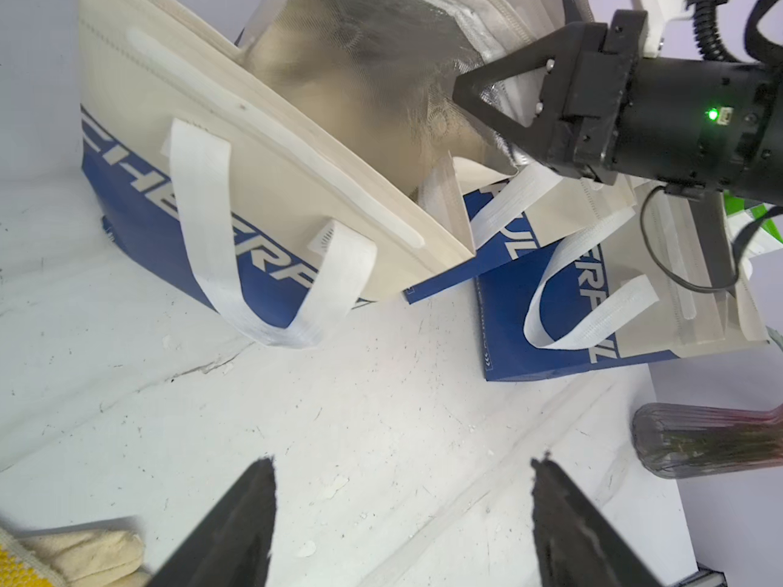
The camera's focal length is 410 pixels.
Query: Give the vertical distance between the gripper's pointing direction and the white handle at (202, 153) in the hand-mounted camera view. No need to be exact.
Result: 47 millimeters up.
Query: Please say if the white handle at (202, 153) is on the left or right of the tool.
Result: Left.
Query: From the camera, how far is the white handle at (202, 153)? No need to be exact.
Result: 164 millimeters.
